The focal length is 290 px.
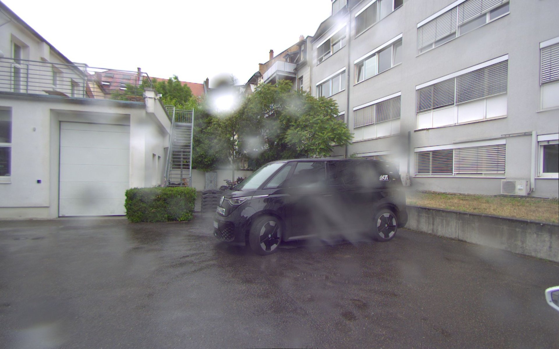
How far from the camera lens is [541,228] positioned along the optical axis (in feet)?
17.3

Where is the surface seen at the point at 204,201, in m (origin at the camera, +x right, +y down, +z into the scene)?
(-2.57, 0.78, 9.54)

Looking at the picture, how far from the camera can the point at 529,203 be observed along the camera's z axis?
26.2 ft

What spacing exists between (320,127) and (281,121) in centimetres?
275

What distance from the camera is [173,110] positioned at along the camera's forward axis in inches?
846

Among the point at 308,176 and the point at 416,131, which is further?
the point at 416,131

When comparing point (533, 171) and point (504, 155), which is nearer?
point (533, 171)

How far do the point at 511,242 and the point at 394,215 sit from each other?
2250mm

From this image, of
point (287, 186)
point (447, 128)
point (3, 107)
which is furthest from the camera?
point (447, 128)

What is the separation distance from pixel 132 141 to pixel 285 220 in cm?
748

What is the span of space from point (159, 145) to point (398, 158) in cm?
1278

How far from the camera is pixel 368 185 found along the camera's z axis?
261 inches

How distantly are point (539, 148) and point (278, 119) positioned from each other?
12.7 metres

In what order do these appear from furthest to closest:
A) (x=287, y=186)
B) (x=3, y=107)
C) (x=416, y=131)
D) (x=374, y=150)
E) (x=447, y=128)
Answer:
(x=374, y=150), (x=416, y=131), (x=447, y=128), (x=3, y=107), (x=287, y=186)

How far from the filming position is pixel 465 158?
40.5 ft

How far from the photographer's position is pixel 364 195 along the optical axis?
6558 mm

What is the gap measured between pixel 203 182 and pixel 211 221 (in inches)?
650

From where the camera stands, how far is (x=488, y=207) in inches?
272

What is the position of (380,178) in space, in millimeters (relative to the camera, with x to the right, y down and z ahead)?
(2385, 49, 6922)

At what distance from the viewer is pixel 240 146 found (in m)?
18.2

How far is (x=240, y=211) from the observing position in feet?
18.0

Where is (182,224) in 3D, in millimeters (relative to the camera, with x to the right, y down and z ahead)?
(-3155, 1459, 9168)

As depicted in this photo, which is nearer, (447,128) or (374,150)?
(447,128)
